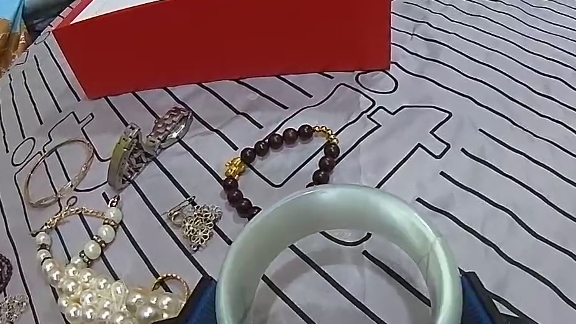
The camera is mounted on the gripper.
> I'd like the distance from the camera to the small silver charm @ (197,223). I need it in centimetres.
17.9 centimetres.
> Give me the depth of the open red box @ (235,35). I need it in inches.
8.5 inches.
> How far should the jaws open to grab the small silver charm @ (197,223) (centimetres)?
2.1 centimetres.
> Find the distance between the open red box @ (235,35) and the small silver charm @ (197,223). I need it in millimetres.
112 millimetres.
